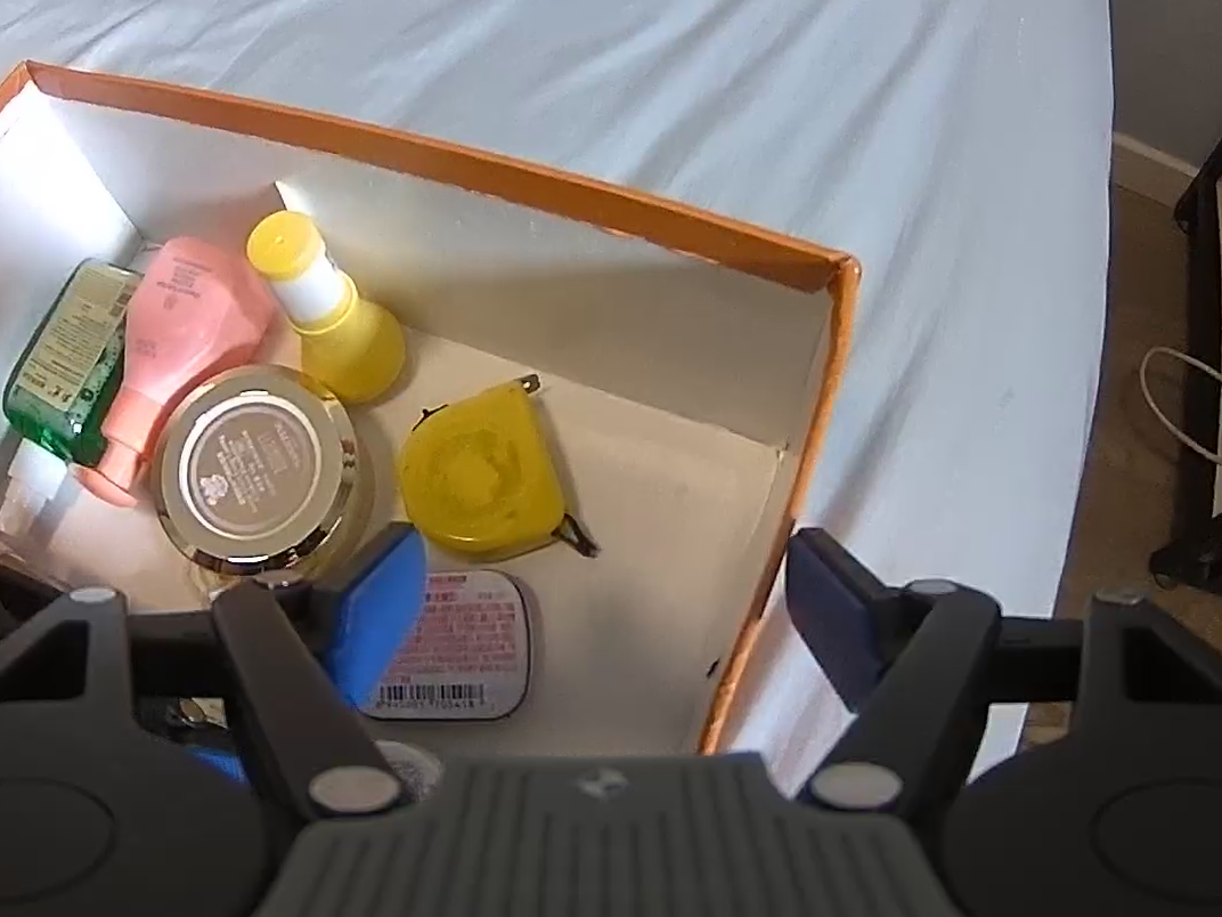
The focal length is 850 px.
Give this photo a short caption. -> Gripper over a box of small items
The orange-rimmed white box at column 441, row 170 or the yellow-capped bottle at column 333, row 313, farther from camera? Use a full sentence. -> Seen from the camera, of the orange-rimmed white box at column 441, row 170 and the yellow-capped bottle at column 333, row 313 the further one is the yellow-capped bottle.
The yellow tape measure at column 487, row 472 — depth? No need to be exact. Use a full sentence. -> The range from the camera to the yellow tape measure at column 487, row 472 is 0.27 m.
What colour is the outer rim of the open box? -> Orange
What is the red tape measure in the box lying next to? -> The tape measure is yellow, not red
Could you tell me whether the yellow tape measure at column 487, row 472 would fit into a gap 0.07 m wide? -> yes
